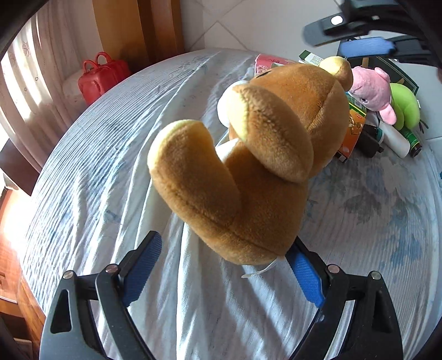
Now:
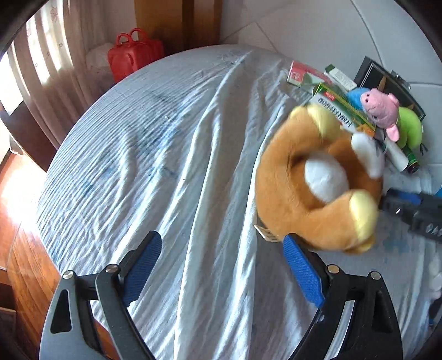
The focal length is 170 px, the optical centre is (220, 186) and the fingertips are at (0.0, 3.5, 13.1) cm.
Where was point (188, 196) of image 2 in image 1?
[128, 242]
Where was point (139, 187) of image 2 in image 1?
[88, 233]
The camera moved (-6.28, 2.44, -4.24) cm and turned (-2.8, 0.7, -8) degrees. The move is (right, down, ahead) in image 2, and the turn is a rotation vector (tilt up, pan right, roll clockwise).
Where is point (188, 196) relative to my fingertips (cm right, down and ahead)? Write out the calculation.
Match in image 1: (128, 242)
Lens distortion: too large to triangulate
Depth by eye ≈ 19.0 cm
Right of the camera = (x − centre x) × depth ÷ focal length = (188 − 220) × 19.0 ÷ 170 = -3.6 cm
Down from the camera = (y − centre y) × depth ÷ focal length = (196 − 186) × 19.0 ÷ 170 = 1.1 cm
Offset = (right, down, depth) − fingertips = (-3.6, 1.1, 19.0) − (0.0, 3.5, 13.1) = (-3.6, -2.4, 5.9) cm
Is that point where the fingertips would close? no
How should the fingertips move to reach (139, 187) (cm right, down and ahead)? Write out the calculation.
Match in image 1: (88, 233)
Lens distortion: too large to triangulate
Depth by eye ≈ 19.3 cm
Right of the camera ≈ -10.0 cm
Down from the camera ≈ 0.1 cm
Offset = (right, down, depth) − fingertips = (-10.0, 0.1, 19.3) − (0.0, 3.5, 13.1) = (-10.0, -3.4, 6.2) cm
Is that point where the fingertips would close? no
